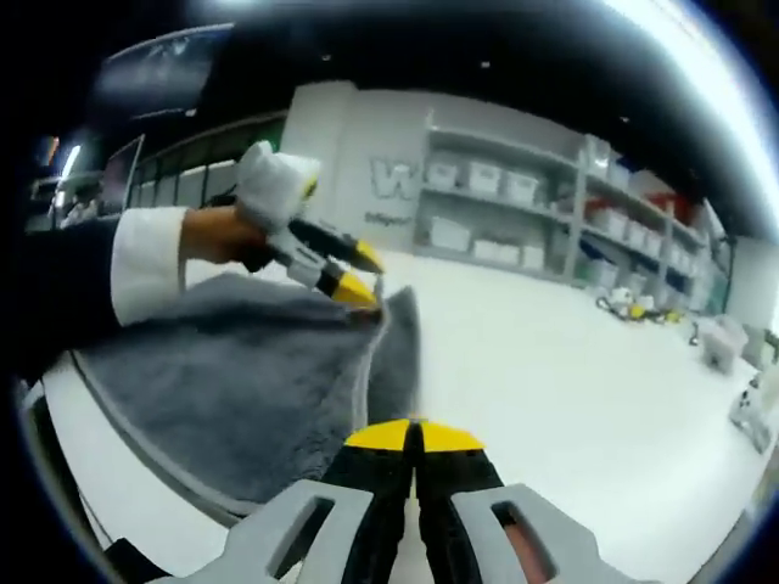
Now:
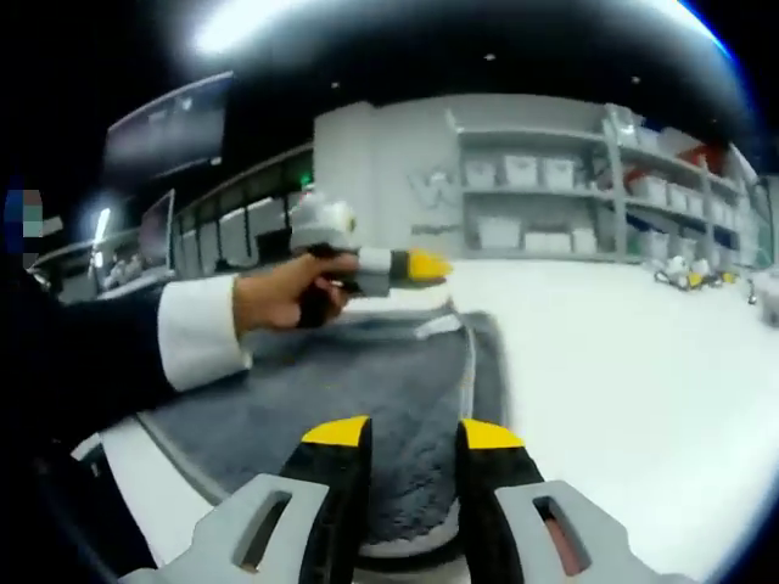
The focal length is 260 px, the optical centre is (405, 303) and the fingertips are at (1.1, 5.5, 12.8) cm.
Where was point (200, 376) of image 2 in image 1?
[140, 309]
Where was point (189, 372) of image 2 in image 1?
[131, 303]
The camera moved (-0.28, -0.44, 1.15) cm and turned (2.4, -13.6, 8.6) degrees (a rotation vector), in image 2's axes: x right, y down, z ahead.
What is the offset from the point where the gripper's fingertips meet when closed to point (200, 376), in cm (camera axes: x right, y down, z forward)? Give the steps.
Same point in image 1: (140, 309)
Lens distortion: too large to triangulate
Depth ≈ 18.5 cm
Right of the camera ≈ -19.8 cm
Down from the camera ≈ 7.1 cm
From the fingertips = (right, down, depth) − fingertips = (-19.8, 7.1, 18.5) − (1.1, 5.5, 12.8) = (-20.9, 1.6, 5.7) cm
Between the fingers? no
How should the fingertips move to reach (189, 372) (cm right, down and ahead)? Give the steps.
Same point in image 1: (131, 303)
Lens distortion: too large to triangulate
Depth ≈ 17.5 cm
Right of the camera ≈ -20.4 cm
Down from the camera ≈ 6.6 cm
From the fingertips = (right, down, depth) − fingertips = (-20.4, 6.6, 17.5) − (1.1, 5.5, 12.8) = (-21.5, 1.1, 4.7) cm
Between the fingers? no
